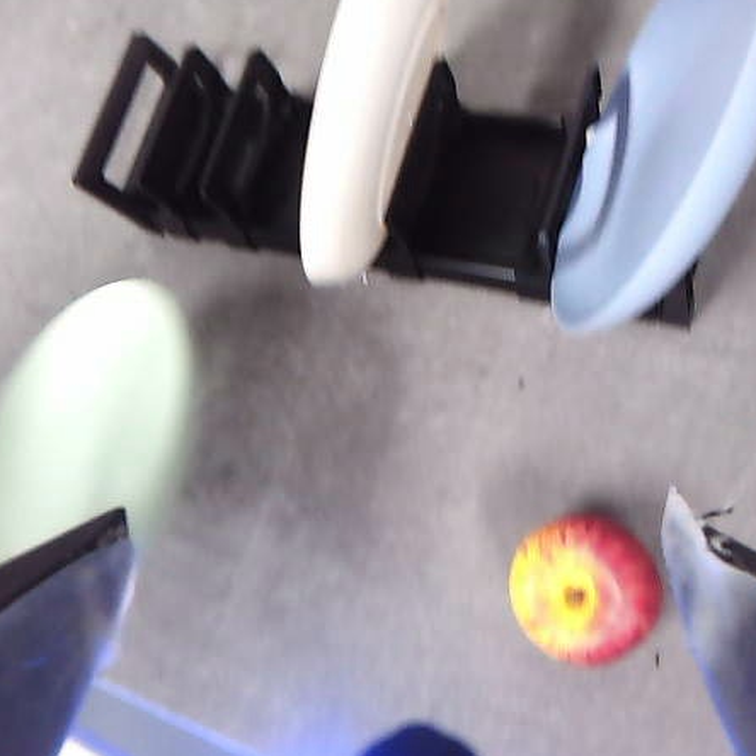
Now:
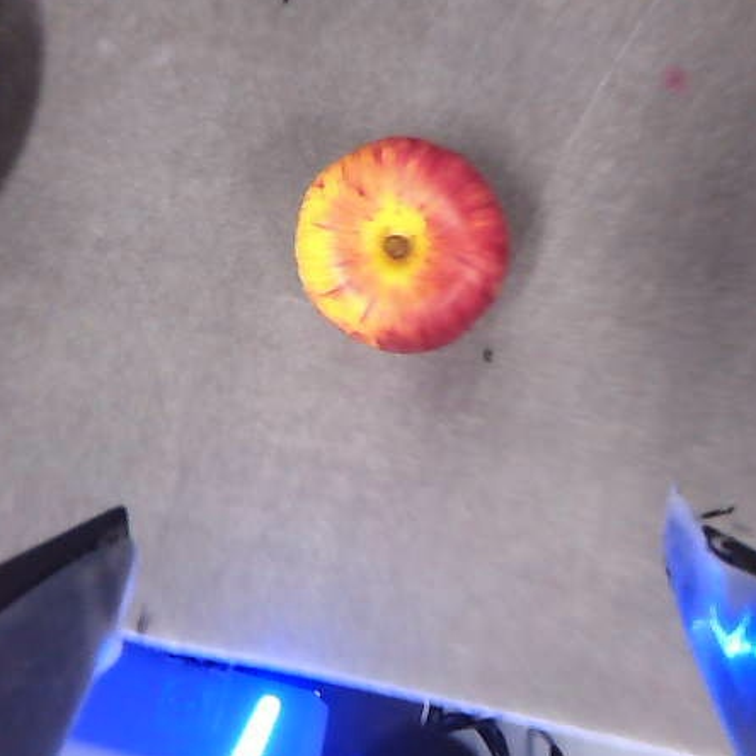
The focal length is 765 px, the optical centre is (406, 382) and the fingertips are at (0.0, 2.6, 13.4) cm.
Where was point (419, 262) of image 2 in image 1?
[589, 609]
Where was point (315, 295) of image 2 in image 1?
[519, 621]
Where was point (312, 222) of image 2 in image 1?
[518, 572]
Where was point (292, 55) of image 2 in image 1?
[523, 422]
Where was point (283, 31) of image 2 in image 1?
[518, 406]
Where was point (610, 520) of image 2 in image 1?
out of view
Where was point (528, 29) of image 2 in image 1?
[699, 411]
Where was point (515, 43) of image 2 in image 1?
[687, 420]
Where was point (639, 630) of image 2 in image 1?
out of view
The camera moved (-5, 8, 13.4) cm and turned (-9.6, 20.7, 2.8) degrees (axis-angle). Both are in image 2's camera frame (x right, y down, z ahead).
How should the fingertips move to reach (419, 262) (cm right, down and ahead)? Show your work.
Same point in image 1: (589, 609)
Lens distortion: small
Corrected for the turn = (589, 609) rotated by (9.6, -20.7, -2.8) degrees = (314, 468)
Disparity in y = 468 - 262 = 206 px
Pixels from centre = 468 - 382 = 86 px
Depth = (focal length * move down - pixels from centre * move ahead) / disparity = (765 * 8 - 86 * 13.4) / 206 = (6120 - 1152.4) / 206 = 4967.6 / 206 = 24.1 cm
Right of the camera = (x - centre x) * depth / focal length = (419 - 406) * 24.1 / 765 = 0.4 cm
Down from the camera = (y - centre y) * depth / focal length = (262 - 382) * 24.1 / 765 = -3.8 cm
Offset = (right, down, depth) - fingertips = (0.4, -3.8, 24.1) - (0.0, 2.6, 13.4) = (0.4, -6.4, 10.7) cm
Is that point where the fingertips would close? no
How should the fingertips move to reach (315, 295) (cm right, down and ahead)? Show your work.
Same point in image 1: (519, 621)
Lens distortion: small
Corrected for the turn = (519, 621) rotated by (9.6, -20.7, -2.8) degrees = (248, 488)
Disparity in y = 488 - 295 = 193 px
Pixels from centre = 488 - 382 = 106 px
Depth = (focal length * move down - pixels from centre * move ahead) / disparity = (765 * 8 - 106 * 13.4) / 193 = (6120 - 1420.4) / 193 = 4699.6 / 193 = 24.4 cm
Right of the camera = (x - centre x) * depth / focal length = (315 - 406) * 24.4 / 765 = -2.9 cm
Down from the camera = (y - centre y) * depth / focal length = (295 - 382) * 24.4 / 765 = -2.8 cm
Offset = (right, down, depth) - fingertips = (-2.9, -2.8, 24.4) - (0.0, 2.6, 13.4) = (-2.9, -5.4, 11.0) cm
Is that point where the fingertips would close? no
